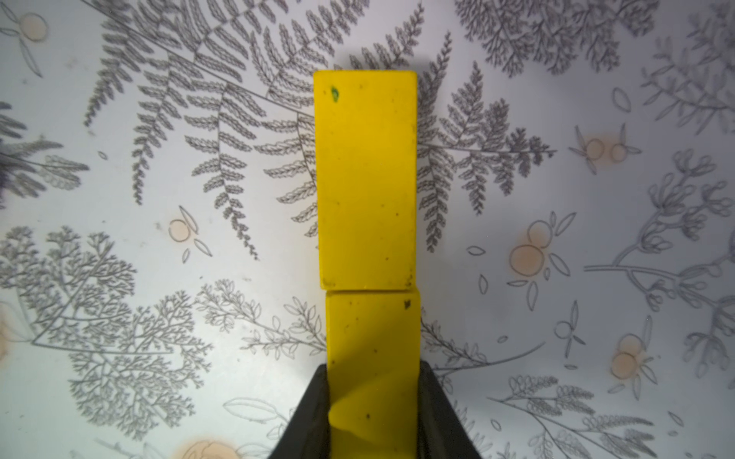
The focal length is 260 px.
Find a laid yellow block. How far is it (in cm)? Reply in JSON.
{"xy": [363, 102], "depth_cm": 7.5}
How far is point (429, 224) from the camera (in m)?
0.095
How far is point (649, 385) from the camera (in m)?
0.105
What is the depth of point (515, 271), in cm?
9.8
